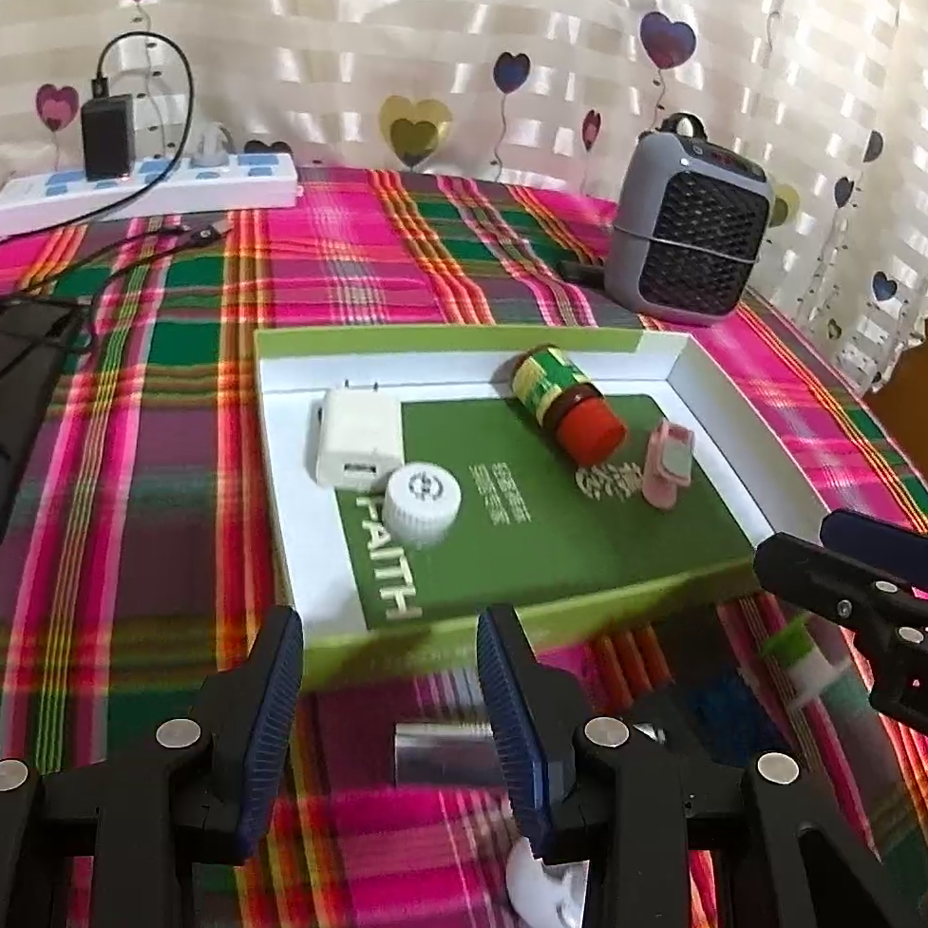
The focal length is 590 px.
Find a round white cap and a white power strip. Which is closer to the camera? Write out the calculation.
Round white cap: pixel (422, 495), depth ≈ 20.7 cm
White power strip: pixel (224, 192), depth ≈ 39.9 cm
Depths: 20.7 < 39.9
Closer to the camera: round white cap
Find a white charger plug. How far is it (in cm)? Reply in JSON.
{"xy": [353, 438], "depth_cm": 22.0}
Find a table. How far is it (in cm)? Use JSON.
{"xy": [102, 490], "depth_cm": 21.4}
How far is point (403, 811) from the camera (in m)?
0.150
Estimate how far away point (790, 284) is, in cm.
65.2
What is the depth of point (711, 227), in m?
0.316
